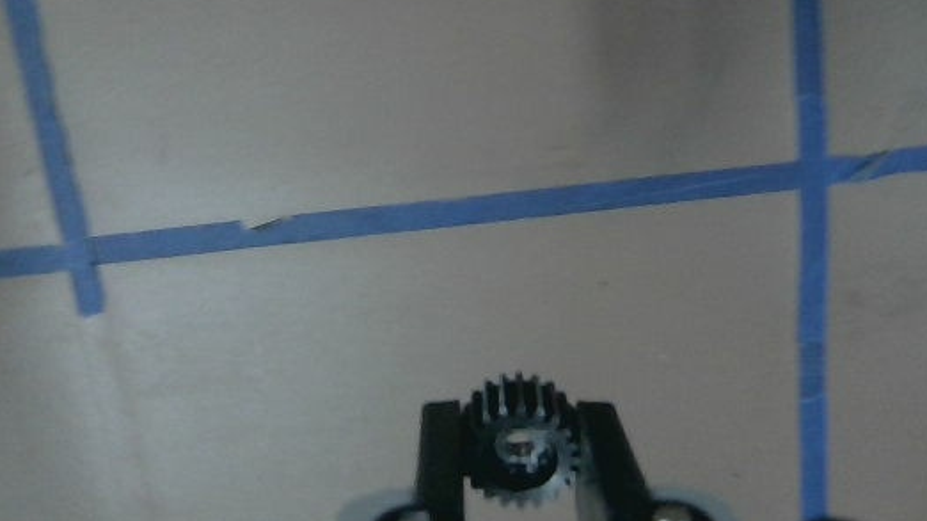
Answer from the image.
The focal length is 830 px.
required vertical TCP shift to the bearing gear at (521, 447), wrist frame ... 1.0cm up
